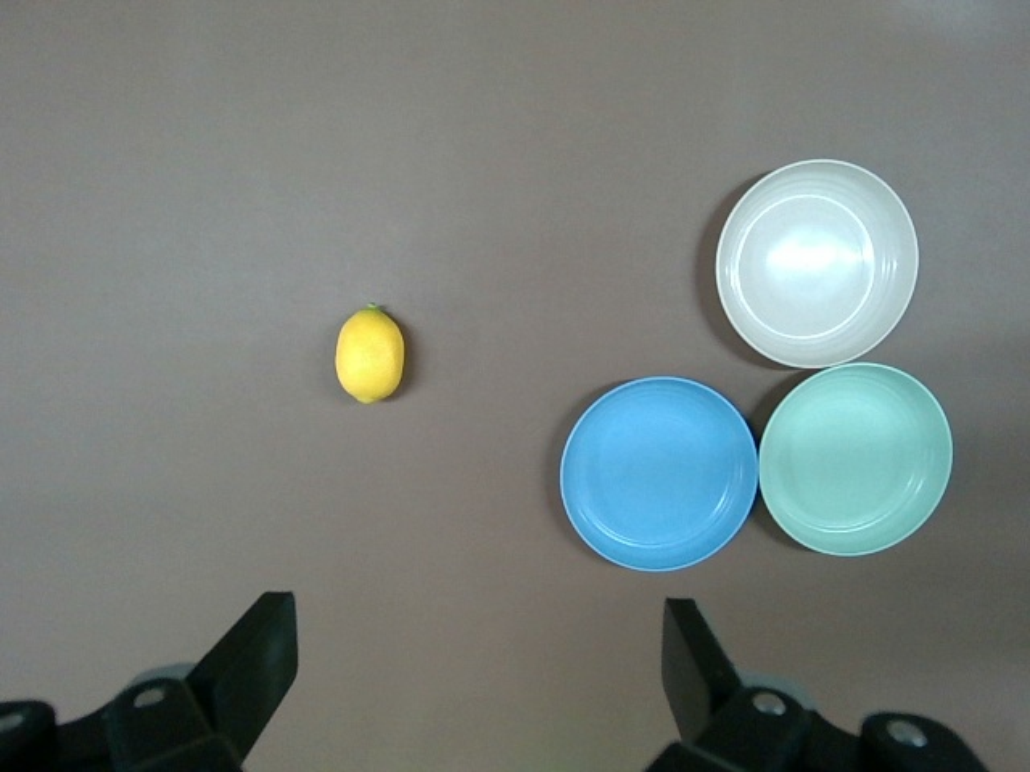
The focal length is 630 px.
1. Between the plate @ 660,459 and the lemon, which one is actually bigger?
plate
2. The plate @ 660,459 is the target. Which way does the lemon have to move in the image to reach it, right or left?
right
